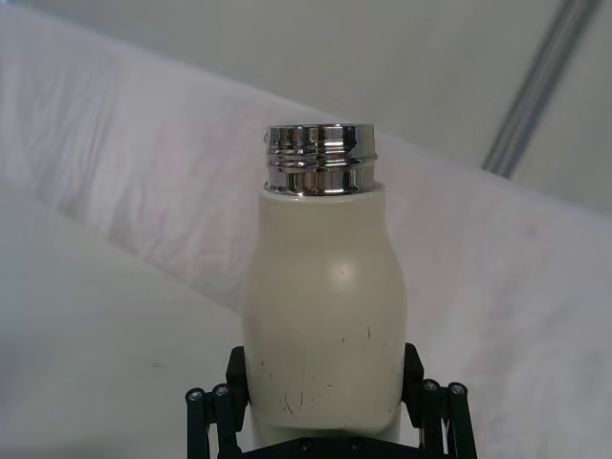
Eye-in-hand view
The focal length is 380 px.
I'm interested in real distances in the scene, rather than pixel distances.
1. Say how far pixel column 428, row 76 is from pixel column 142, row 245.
61.3 centimetres.
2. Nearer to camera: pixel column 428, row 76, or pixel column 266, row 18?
Pixel column 428, row 76.
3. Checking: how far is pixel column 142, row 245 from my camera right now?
67.9 centimetres.
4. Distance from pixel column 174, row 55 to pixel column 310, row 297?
95.5 centimetres.
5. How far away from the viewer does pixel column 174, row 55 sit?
89.9 centimetres.
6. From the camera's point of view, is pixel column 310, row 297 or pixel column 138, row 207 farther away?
Pixel column 138, row 207.
